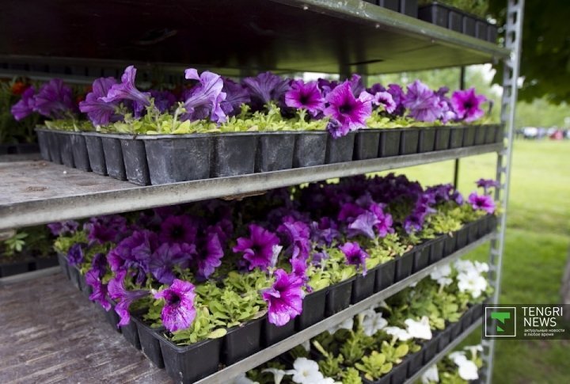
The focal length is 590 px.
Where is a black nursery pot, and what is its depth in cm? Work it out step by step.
Pixel: (177, 157)
Edge pixels: (146, 158), (210, 156)
Apparent size = sqrt((210 - 146)^2 + (158 - 156)^2) = 64 px
Actual size ≈ 6.0 cm
Distance from the camera = focal length * actual size / apparent size = 590 * 6.0 / 64 = 55.3 cm
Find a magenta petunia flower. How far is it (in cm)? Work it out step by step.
Pixel: (283, 298)
Edge pixels: (279, 326), (288, 275)
Apparent size = sqrt((288 - 279)^2 + (326 - 275)^2) = 52 px
Actual size ≈ 5.7 cm
Distance from the camera = focal length * actual size / apparent size = 590 * 5.7 / 52 = 64.7 cm
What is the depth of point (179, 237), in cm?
73.2
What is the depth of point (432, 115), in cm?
91.2
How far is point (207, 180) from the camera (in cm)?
57.3
